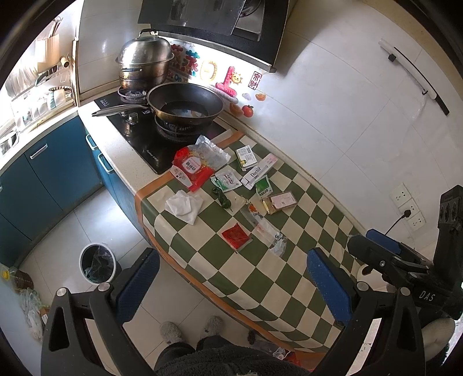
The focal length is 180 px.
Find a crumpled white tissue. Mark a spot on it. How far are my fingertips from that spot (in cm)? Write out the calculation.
Where the fingertips would meet: at (231, 242), depth ≈ 13.1 cm
Crumpled white tissue: at (183, 205), depth ≈ 50.0 cm
Ahead = object depth - fingertip depth = 50.0 - 13.1 = 36.9 cm
Right of the fingertips ≈ -13.9 cm
Down from the fingertips ≈ -1.0 cm
Distance = √(ahead² + right² + down²) = √(36.9² + (-13.9)² + (-1.0)²) = 39.4 cm
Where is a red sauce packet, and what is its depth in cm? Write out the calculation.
Pixel: (235, 235)
Opposite edges: (228, 228), (243, 245)
Size in the image = √((243 - 228)² + (245 - 228)²) = 23 px
Actual size ≈ 6.9 cm
Depth = focal length × actual size / size in the image = 180 × 6.9 / 23 = 54.0 cm
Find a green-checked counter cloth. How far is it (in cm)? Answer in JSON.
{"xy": [260, 269], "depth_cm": 47.9}
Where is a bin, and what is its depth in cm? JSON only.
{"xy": [98, 267], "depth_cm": 78.2}
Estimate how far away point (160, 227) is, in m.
0.484
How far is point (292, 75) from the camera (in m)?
0.527
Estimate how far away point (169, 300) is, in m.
0.952
